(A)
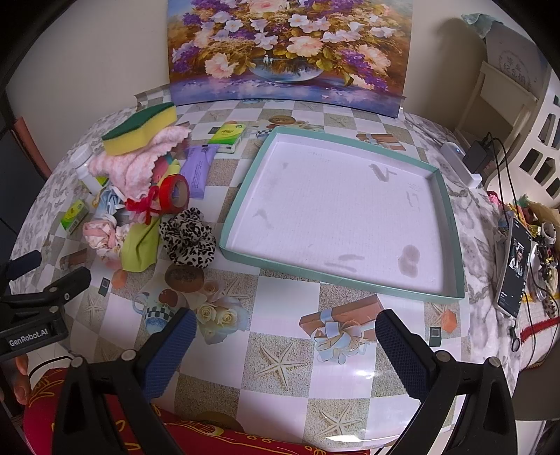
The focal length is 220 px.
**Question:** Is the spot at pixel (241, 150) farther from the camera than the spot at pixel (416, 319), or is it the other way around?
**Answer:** spot at pixel (241, 150)

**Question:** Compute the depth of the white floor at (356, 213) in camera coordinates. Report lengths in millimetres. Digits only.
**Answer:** 269

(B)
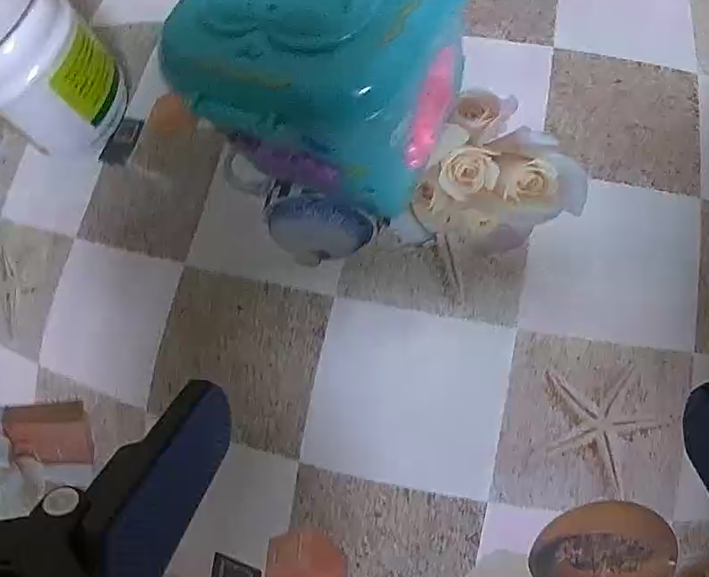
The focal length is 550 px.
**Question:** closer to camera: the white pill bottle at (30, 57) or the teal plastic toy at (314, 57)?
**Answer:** teal plastic toy

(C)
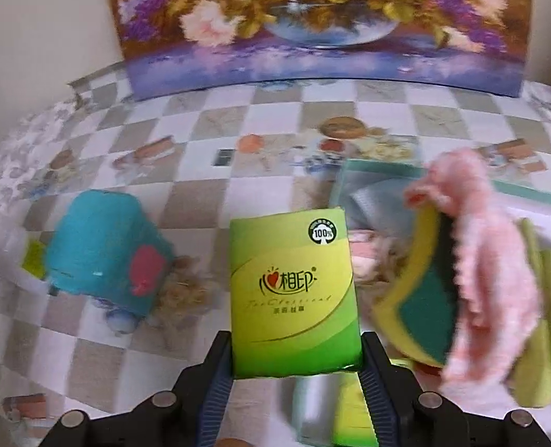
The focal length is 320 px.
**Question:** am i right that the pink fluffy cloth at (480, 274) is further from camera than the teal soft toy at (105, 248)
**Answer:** No.

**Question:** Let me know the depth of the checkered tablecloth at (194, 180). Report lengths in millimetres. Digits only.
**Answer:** 338

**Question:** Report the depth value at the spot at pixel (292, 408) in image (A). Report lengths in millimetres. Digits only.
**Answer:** 167

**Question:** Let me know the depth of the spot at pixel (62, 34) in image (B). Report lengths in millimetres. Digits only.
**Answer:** 189

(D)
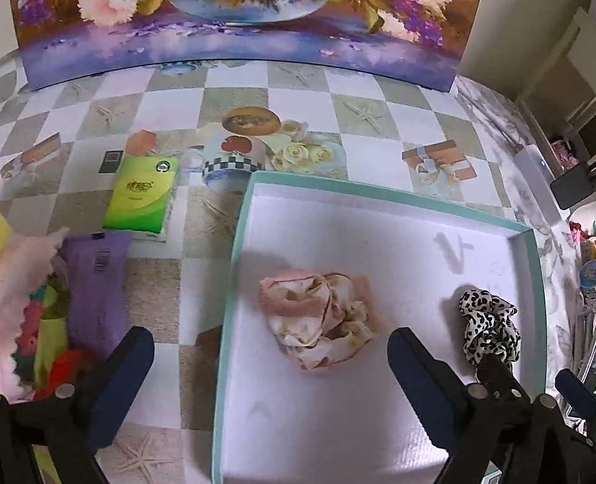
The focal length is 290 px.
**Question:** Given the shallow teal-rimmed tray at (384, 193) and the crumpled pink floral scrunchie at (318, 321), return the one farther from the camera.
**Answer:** shallow teal-rimmed tray

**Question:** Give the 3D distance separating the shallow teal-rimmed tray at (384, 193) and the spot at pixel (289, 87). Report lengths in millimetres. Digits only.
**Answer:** 160

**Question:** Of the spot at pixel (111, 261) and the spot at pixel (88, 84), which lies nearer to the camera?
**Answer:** spot at pixel (111, 261)

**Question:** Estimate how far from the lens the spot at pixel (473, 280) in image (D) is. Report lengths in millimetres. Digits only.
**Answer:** 233

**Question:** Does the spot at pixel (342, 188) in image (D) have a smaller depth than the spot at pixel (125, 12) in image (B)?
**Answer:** Yes.

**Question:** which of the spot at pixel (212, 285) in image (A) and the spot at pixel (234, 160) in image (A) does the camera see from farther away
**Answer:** spot at pixel (234, 160) in image (A)

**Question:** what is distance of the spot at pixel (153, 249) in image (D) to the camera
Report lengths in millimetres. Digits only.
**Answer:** 197

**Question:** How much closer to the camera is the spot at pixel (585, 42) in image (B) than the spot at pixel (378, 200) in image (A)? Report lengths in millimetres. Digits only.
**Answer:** 75

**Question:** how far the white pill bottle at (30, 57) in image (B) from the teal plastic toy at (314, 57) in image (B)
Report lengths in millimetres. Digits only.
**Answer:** 141

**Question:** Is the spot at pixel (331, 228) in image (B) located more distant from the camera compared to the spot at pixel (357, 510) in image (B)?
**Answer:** Yes.

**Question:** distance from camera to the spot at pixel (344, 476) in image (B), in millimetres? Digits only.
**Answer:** 185

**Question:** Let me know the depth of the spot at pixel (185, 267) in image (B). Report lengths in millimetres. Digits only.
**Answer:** 219

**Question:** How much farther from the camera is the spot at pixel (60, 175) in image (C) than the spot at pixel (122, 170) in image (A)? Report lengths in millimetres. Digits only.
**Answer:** 210

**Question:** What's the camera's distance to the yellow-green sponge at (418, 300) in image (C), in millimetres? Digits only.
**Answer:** 170

